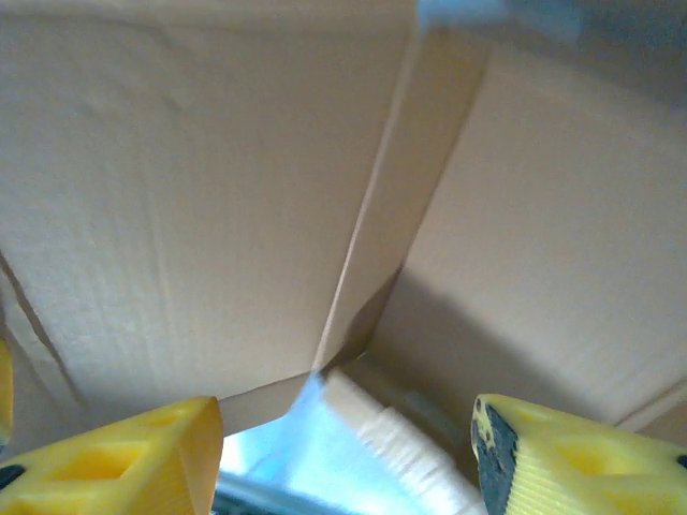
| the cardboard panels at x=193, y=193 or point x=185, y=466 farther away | The cardboard panels at x=193, y=193. |
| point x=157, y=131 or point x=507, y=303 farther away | Point x=507, y=303. |
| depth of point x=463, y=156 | 11.2 in. |
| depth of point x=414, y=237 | 12.6 in. |
